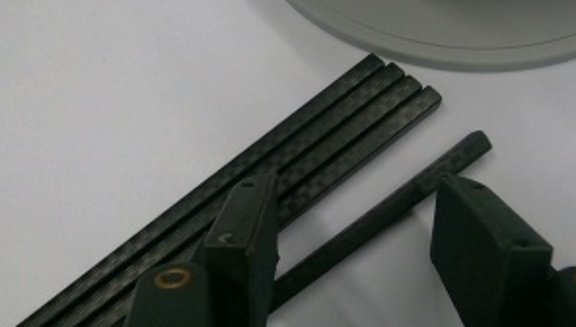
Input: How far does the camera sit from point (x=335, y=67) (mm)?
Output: Somewhere near 134 mm.
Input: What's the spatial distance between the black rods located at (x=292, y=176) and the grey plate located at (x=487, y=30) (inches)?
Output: approx 3.0 in
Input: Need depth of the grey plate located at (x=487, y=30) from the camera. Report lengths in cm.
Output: Close to 13.0 cm.
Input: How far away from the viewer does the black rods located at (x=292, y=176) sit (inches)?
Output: About 4.6 in.
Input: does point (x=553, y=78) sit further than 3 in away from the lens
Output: yes
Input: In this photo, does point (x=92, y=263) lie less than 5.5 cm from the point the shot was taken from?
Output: no
